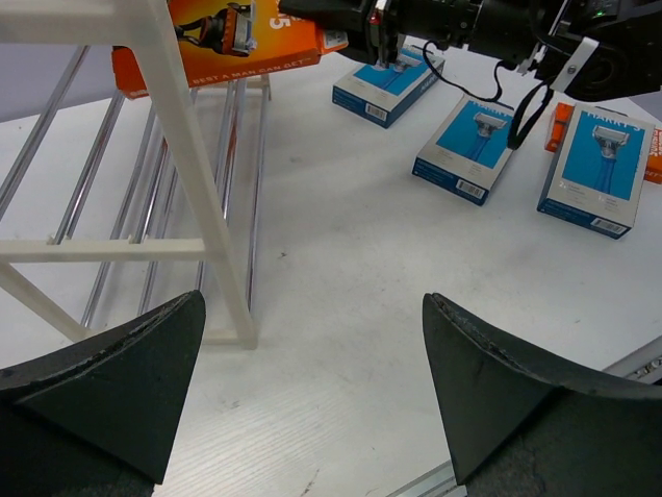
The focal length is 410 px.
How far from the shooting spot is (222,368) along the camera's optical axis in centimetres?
43.4

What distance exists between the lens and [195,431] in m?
0.40

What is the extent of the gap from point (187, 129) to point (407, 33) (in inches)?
8.99

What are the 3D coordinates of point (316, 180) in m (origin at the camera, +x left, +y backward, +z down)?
(0.020, -0.593, -0.098)

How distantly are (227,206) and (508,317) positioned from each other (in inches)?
14.79

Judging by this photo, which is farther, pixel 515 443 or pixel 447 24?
pixel 447 24

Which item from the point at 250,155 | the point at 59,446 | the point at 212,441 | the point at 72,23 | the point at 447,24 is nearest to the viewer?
the point at 59,446

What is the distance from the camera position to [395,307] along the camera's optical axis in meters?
0.48

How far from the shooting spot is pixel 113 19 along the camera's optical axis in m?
0.15

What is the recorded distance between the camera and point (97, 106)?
66.4 centimetres

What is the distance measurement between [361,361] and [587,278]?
1.024ft

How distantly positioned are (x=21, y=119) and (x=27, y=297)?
1.506ft

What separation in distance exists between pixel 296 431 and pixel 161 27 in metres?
0.36

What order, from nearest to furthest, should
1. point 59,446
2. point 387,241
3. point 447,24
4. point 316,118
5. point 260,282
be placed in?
point 59,446 → point 447,24 → point 260,282 → point 387,241 → point 316,118

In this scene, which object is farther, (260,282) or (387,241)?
(387,241)

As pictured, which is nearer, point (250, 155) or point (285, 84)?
point (250, 155)

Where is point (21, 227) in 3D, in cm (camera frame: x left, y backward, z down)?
(40.4, -52.5, -2.7)

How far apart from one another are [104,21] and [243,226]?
1.278 feet

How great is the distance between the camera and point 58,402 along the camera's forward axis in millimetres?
69

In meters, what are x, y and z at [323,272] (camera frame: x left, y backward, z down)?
(0.010, -0.506, 0.030)

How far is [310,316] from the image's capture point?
0.47 m

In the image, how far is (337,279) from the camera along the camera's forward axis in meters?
0.50

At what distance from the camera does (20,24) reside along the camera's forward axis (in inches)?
6.15
